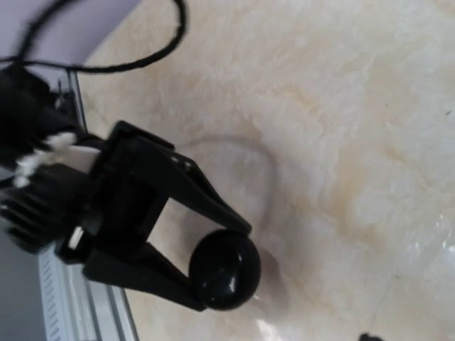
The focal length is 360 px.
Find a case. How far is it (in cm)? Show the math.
Position in the image: (224, 271)
Opposite edges: (212, 308), (237, 233)
Size in pixels = √((237 - 212)² + (308 - 233)²) = 79 px
Actual size ≈ 4.6 cm
Depth = focal length × actual size / size in pixels = 360 × 4.6 / 79 = 21.0 cm
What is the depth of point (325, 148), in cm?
26.7
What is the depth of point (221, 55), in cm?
39.5
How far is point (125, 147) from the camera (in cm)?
22.1
